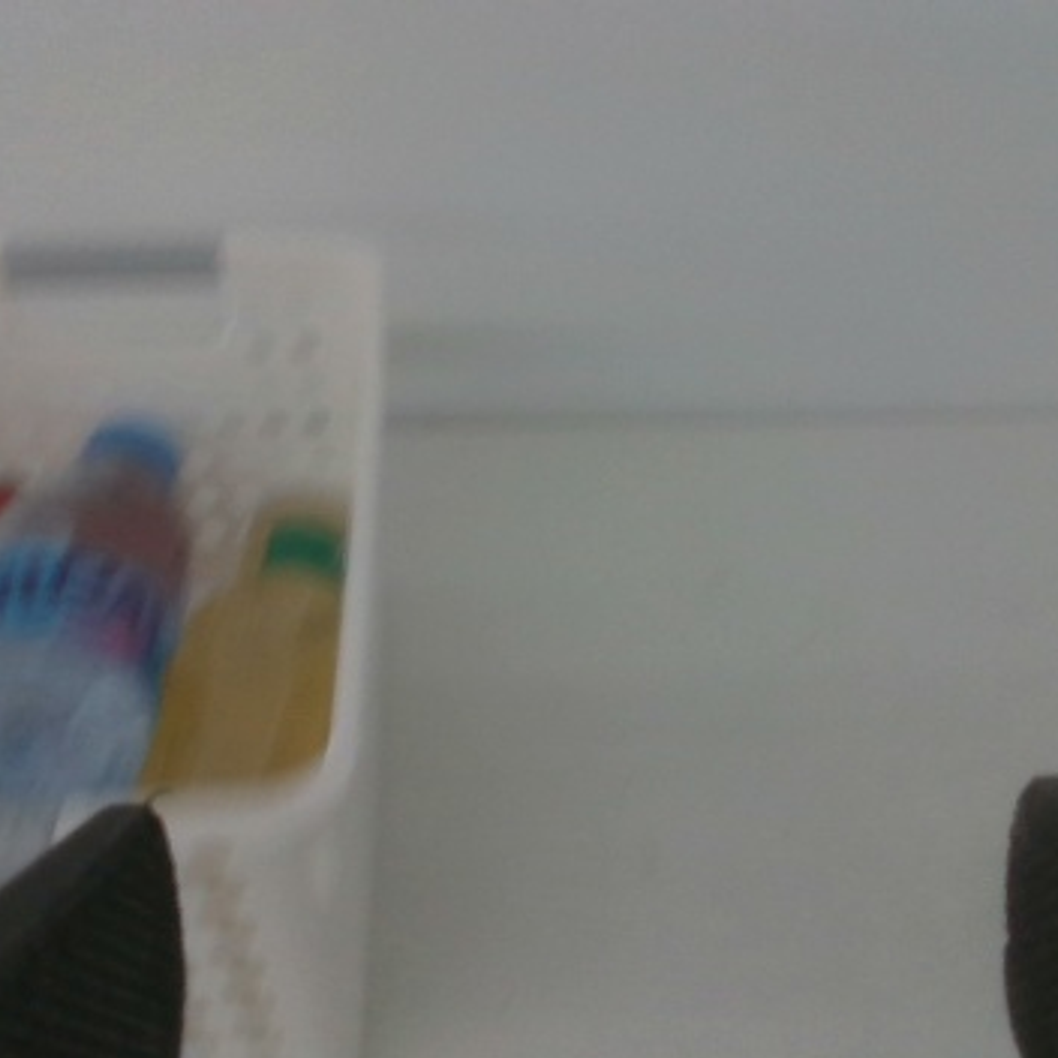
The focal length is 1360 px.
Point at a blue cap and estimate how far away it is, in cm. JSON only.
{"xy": [133, 437], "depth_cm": 47.5}
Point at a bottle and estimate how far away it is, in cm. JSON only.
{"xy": [25, 701], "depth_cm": 36.7}
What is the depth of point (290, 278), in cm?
45.3
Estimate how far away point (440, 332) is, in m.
0.60
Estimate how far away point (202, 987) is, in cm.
29.3
